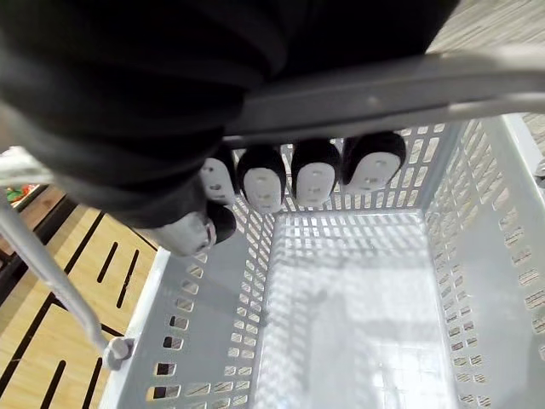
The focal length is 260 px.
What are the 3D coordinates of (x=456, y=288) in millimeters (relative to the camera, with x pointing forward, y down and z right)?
(245, 71, 181)

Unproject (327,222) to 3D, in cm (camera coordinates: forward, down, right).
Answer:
(37.2, 1.2, 8.9)

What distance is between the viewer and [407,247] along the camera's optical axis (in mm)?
324

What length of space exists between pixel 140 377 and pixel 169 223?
13.0 cm

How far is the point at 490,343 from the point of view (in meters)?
0.17

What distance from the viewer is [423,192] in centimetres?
31.1

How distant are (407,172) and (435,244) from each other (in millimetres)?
87

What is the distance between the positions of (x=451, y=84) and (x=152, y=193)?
0.08 meters

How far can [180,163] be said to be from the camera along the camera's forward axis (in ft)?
0.21

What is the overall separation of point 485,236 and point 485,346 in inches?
3.10

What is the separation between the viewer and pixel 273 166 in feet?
0.27

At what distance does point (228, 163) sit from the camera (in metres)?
0.09

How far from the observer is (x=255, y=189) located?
0.09 meters

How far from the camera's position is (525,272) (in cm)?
13.5

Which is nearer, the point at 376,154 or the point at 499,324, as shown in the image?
the point at 376,154

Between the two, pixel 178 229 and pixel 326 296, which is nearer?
pixel 178 229

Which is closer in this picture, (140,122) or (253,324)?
(140,122)

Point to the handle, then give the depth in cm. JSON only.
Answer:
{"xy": [382, 94], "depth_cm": 6.4}
